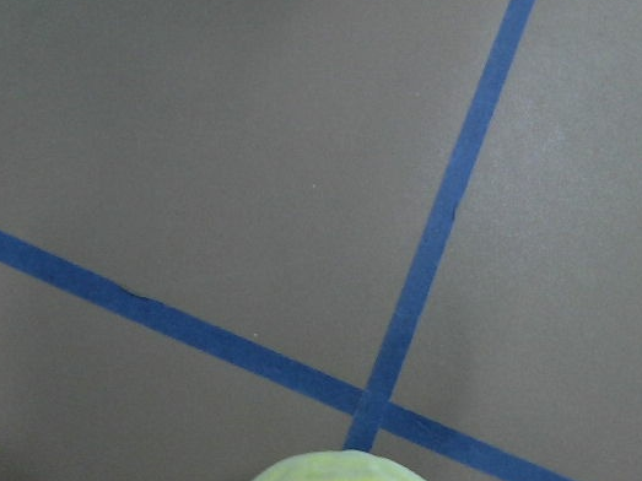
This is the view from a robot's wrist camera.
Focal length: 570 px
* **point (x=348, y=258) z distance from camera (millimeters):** 216
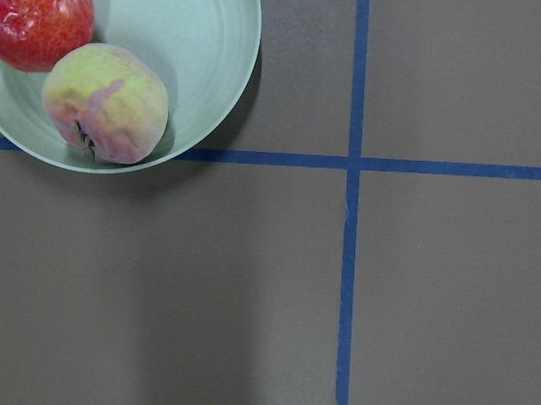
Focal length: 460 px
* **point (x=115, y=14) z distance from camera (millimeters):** 366
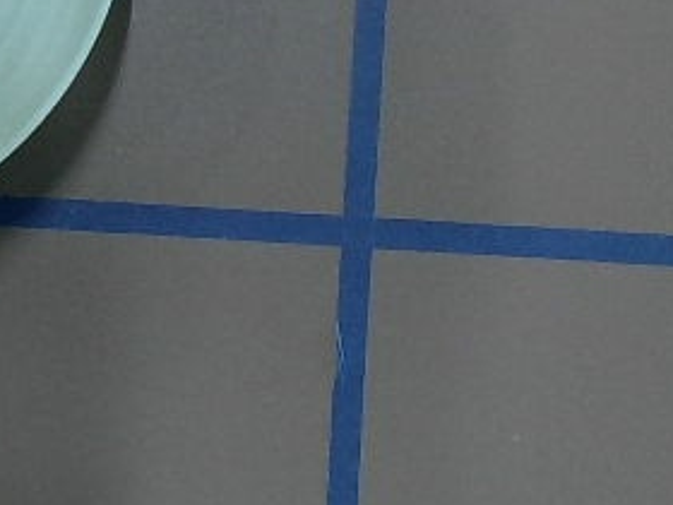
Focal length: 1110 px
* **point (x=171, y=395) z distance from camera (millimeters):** 359
